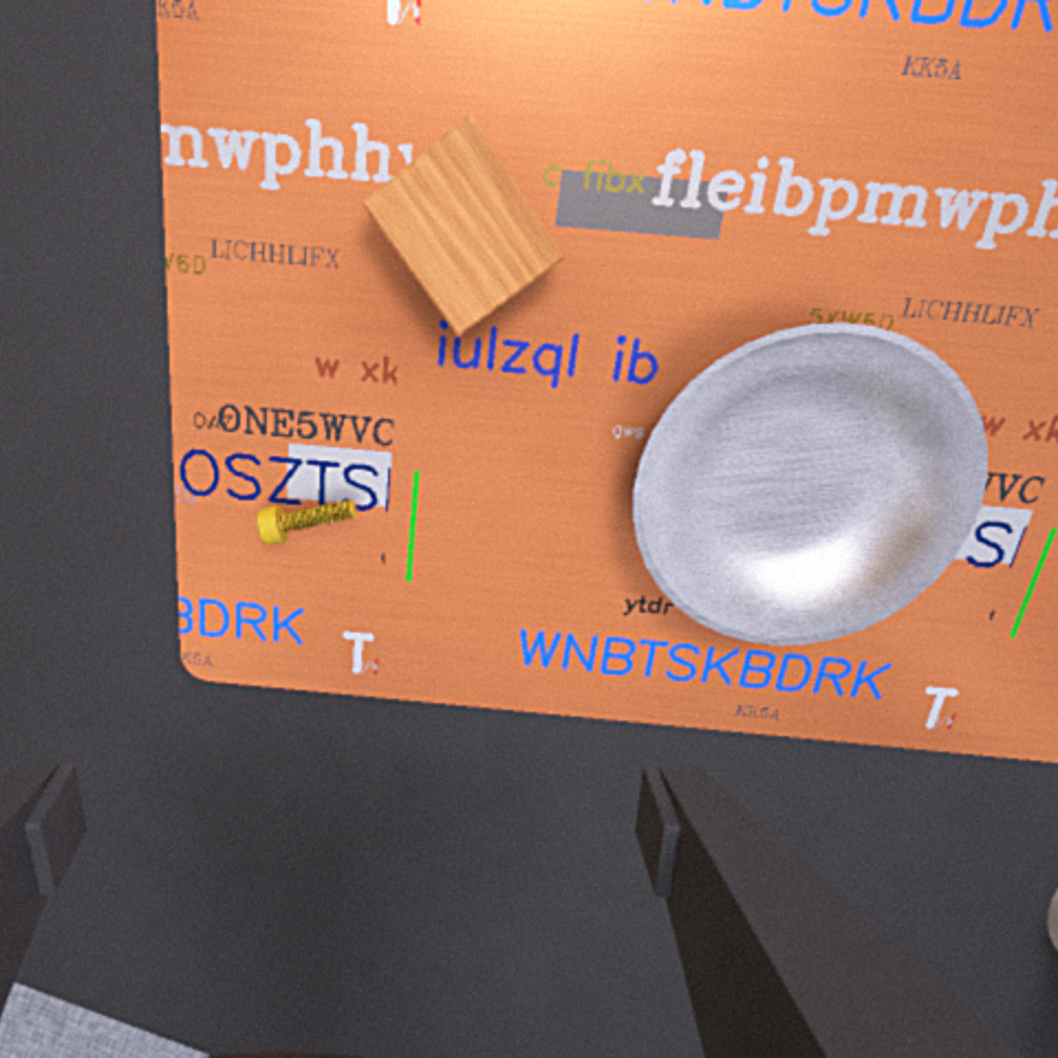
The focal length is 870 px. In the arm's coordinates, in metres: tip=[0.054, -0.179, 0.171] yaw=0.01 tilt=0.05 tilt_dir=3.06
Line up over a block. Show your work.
Block: pixel (463, 228)
Going straight down, the gripper lands at: (426, 425)
Offset right in the picture ≈ 0.014 m
Offset up in the picture ≈ 0.074 m
Picture right, in the arm's axes = (cos(yaw), sin(yaw)) = (cos(0.01), sin(0.01)) = (1.000, 0.010)
Picture up, in the arm's axes = (-sin(yaw), cos(yaw)) = (-0.010, 1.000)
Move = offset right · picture right + offset up · picture up = 0.014 · (1.000, 0.010) + 0.074 · (-0.010, 1.000) = (0.013, 0.074) m
Goal = tip + move = (0.054, -0.179) + (0.013, 0.074) = (0.067, -0.105) m
Distance to move = √(0.013² + 0.074²) = 0.075 m
Lined up before the move (within 0.02 m)? 0.075 ≥ 0.02, so no
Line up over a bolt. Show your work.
Bolt: pixel (300, 519)
Going straight down, the gripper lands at: (426, 425)
Offset right in the picture ≈ -0.049 m
Offset up in the picture ≈ -0.036 m
Picture right, in the arm's axes = (cos(yaw), sin(yaw)) = (cos(0.01), sin(0.01)) = (1.000, 0.010)
Picture up, in the arm's axes = (-sin(yaw), cos(yaw)) = (-0.010, 1.000)
Move = offset right · picture right + offset up · picture up = -0.049 · (1.000, 0.010) + (-0.036) · (-0.010, 1.000) = (-0.049, -0.036) m
Goal = tip + move = (0.054, -0.179) + (-0.049, -0.036) = (0.005, -0.215) m
Distance to move = √((-0.049)² + (-0.036)²) = 0.061 m
Lined up before the move (within 0.02 m)? 0.061 ≥ 0.02, so no
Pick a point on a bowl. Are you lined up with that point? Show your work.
Bowl: pixel (810, 483)
Going straight down, the gripper lands at: (426, 425)
Offset right in the picture ≈ 0.148 m
Offset up in the picture ≈ -0.019 m
Picture right, in the arm's axes = (cos(yaw), sin(yaw)) = (cos(0.01), sin(0.01)) = (1.000, 0.010)
Picture up, in the arm's axes = (-sin(yaw), cos(yaw)) = (-0.010, 1.000)
Move = offset right · picture right + offset up · picture up = 0.148 · (1.000, 0.010) + (-0.019) · (-0.010, 1.000) = (0.148, -0.018) m
Goal = tip + move = (0.054, -0.179) + (0.148, -0.018) = (0.202, -0.197) m
Distance to move = √(0.148² + (-0.018)²) = 0.149 m
Lined up (within 0.02 m)? 0.149 ≥ 0.02, so no
